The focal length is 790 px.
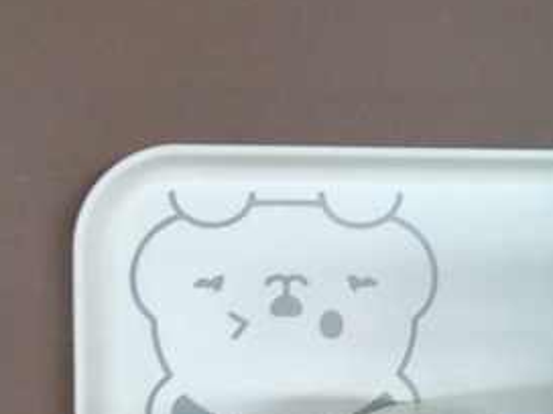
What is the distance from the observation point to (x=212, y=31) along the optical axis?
0.273 metres

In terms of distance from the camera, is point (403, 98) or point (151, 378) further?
point (403, 98)

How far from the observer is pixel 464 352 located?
274mm

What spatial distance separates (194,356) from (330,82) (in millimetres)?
103

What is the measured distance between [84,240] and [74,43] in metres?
0.066

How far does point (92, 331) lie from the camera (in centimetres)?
25.1

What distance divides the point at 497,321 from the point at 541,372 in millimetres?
24

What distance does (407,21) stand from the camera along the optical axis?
0.933 ft

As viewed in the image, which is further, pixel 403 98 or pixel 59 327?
pixel 403 98

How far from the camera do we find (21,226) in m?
0.255

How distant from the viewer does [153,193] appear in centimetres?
26.0

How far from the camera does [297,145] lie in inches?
10.78

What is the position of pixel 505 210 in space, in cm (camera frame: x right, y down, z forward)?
(7.7, 0.2, 28.1)

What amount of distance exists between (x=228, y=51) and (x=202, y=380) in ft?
0.362

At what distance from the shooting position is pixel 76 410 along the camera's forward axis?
9.57 inches

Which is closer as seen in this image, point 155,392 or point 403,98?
point 155,392

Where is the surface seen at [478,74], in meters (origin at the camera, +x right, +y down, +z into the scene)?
(0.068, -0.044, 0.287)

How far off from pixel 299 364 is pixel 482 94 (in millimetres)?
111

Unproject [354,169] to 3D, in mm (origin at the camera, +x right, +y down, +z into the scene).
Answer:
(25, -12, 273)

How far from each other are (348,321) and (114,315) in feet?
0.258

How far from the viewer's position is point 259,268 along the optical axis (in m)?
0.265
